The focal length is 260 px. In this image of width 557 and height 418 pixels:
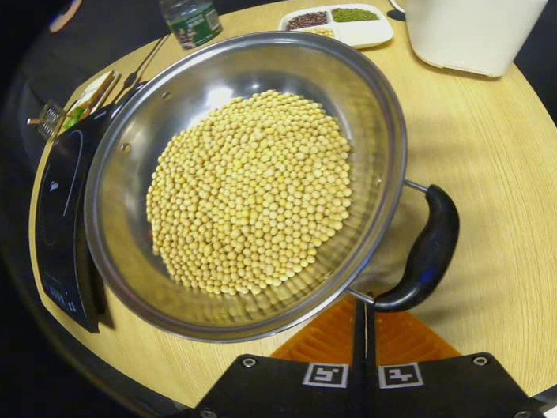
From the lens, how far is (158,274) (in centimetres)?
19.3

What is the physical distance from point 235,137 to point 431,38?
0.226m

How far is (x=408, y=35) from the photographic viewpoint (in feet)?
0.791

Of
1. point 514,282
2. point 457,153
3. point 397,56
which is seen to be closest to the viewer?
point 514,282

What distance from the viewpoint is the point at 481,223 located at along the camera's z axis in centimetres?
14.9

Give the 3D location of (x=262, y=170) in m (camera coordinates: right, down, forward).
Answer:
(-0.013, -0.034, 0.200)

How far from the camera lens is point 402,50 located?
0.765ft

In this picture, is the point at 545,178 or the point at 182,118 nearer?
the point at 545,178

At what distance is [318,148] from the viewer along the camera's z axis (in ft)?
0.627

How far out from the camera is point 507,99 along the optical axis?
0.551ft

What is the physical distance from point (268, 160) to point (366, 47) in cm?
22.6

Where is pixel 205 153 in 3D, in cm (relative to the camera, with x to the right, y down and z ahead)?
(-7.0, -5.3, 22.0)

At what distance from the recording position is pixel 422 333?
0.085 m

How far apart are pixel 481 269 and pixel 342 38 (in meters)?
0.338

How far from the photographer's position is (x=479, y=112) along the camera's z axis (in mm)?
176

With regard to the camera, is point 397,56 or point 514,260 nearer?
point 514,260

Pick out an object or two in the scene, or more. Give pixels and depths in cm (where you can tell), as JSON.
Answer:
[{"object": "handle", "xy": [427, 247]}, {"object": "pot", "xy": [244, 189], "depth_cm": 20.0}]

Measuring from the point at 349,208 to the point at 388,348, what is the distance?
11.1 centimetres
